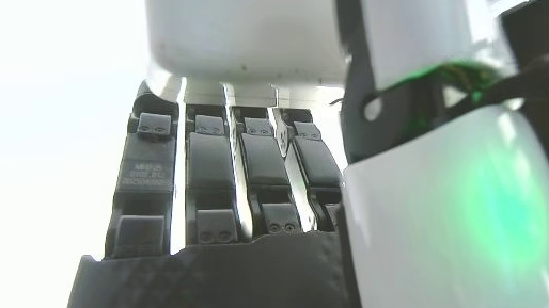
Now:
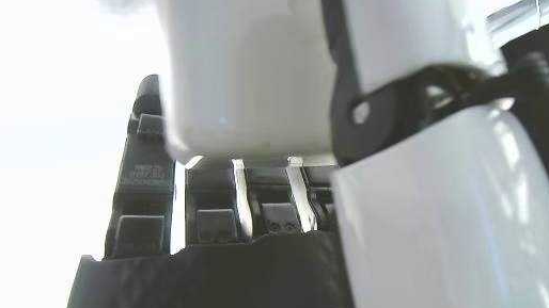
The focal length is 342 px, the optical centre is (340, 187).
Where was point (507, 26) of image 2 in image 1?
out of view
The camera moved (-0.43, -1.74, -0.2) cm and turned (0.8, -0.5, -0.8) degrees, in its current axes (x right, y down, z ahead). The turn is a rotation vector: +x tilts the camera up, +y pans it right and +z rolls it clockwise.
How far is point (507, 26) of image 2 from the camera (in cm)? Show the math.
Same point in image 1: out of view, so can't triangulate
Depth ≈ 28.0 cm
